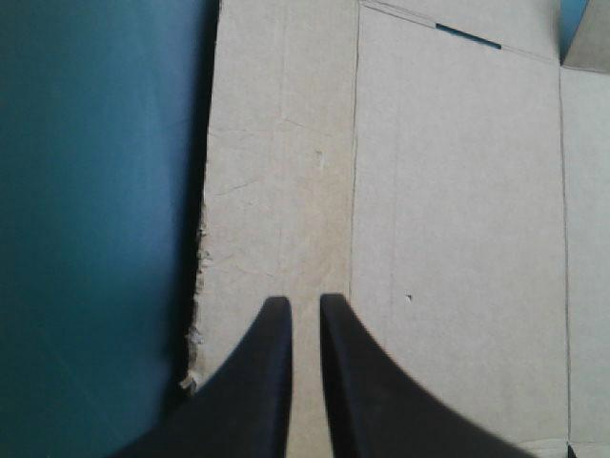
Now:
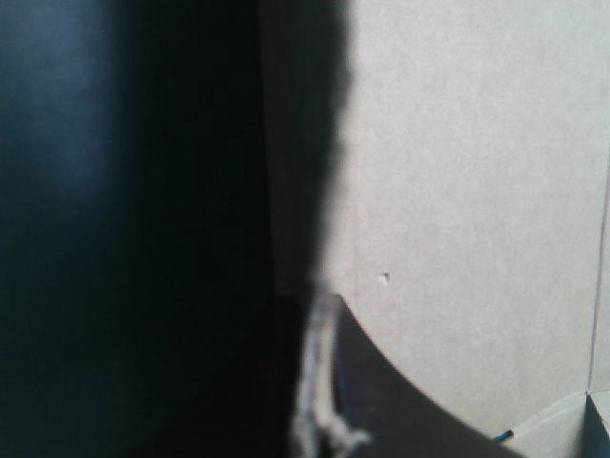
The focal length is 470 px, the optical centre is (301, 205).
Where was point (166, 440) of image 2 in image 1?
on the gripper
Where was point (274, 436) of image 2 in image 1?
on the gripper
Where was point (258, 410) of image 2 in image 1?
on the gripper
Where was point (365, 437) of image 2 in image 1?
on the gripper
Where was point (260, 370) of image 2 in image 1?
on the gripper
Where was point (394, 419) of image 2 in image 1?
on the gripper
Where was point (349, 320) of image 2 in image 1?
on the gripper
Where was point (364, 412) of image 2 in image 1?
on the gripper
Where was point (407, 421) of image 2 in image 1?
on the gripper
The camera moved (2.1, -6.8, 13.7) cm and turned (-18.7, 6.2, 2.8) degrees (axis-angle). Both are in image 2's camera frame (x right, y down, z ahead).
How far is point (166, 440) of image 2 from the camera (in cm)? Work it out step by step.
Match in image 1: it moves with the camera, so can't triangulate
Estimated depth ≈ 6.3 cm
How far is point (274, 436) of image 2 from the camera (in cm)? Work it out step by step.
Match in image 1: it moves with the camera, so can't triangulate
Estimated depth ≈ 6.6 cm
